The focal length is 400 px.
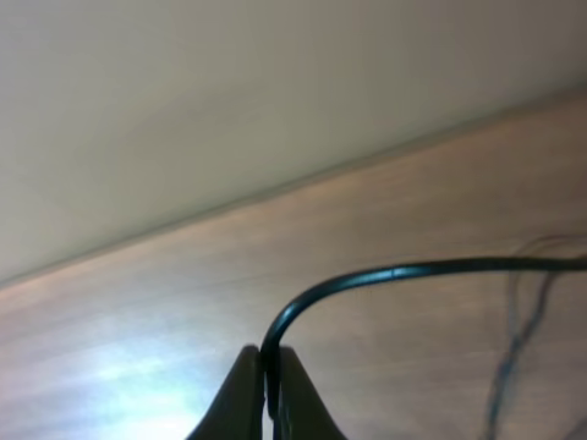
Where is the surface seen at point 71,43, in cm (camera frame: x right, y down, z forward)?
(-17.2, -13.7, 29.5)

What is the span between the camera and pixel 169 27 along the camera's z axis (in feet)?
0.982

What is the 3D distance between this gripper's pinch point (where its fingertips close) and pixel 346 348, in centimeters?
31.5

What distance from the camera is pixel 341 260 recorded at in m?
0.428

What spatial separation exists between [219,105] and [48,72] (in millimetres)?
147

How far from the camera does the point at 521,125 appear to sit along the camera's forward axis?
422mm

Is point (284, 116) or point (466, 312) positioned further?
point (284, 116)

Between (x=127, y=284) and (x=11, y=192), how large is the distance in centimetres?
17.6

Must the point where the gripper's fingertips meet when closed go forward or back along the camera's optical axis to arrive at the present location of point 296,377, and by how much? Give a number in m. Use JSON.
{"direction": "back", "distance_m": 0.020}

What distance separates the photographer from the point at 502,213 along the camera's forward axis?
1.290ft

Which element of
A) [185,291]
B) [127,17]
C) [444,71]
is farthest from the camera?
[185,291]

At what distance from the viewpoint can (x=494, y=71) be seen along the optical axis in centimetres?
40.3

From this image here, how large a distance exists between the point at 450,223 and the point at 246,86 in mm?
241

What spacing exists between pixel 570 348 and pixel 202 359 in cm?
34.6

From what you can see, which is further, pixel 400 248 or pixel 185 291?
pixel 185 291

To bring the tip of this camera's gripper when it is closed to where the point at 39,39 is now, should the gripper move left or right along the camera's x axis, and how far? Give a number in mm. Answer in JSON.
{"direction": "left", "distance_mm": 187}

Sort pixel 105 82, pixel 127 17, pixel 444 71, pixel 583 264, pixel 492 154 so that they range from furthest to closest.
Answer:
pixel 492 154
pixel 444 71
pixel 583 264
pixel 105 82
pixel 127 17

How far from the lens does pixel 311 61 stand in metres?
0.352

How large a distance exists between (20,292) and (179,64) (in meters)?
0.474

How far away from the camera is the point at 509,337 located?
1.150 feet

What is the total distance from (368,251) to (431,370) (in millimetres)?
127

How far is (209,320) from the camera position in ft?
1.485

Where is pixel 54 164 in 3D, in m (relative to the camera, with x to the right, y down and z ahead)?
(-0.259, -0.060, 0.413)

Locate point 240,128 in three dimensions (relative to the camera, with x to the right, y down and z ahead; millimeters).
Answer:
(-56, -96, 414)

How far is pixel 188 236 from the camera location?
51.1 cm

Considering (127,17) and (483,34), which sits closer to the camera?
(127,17)

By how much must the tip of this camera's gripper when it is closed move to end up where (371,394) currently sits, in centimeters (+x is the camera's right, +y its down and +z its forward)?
(7.7, 12.5, 27.3)
